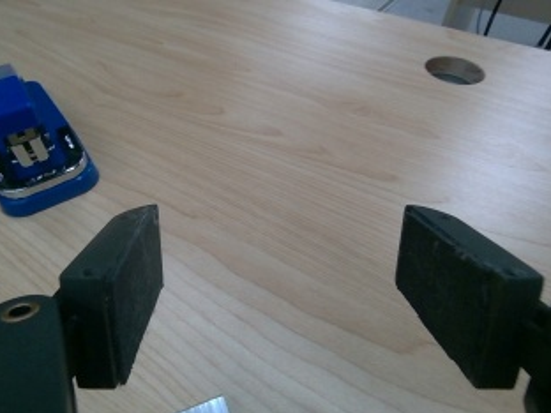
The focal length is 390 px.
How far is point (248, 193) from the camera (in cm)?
23.5
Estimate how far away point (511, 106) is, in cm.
29.7
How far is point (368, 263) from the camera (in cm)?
20.1
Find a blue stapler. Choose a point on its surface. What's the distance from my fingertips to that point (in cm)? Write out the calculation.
Where the fingertips would meet: pixel (280, 233), depth ≈ 11.2 cm
Blue stapler: pixel (41, 166), depth ≈ 22.4 cm
Ahead = object depth - fingertip depth = 22.4 - 11.2 = 11.2 cm
Right of the fingertips ≈ -13.1 cm
Down from the fingertips ≈ -3.3 cm
Straight-line distance = √(ahead² + right² + down²) = √(11.2² + (-13.1)² + (-3.3)²) = 17.5 cm
